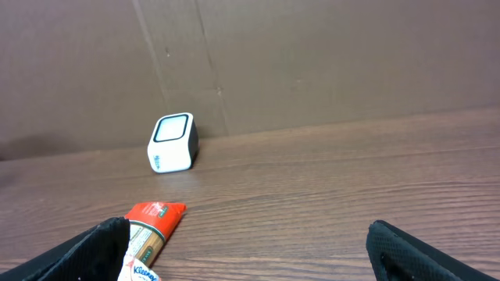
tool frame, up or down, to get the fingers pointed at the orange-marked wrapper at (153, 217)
Down
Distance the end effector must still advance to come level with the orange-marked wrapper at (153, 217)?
Around 20.6cm
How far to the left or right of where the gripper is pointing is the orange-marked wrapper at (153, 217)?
Left: 13.5cm
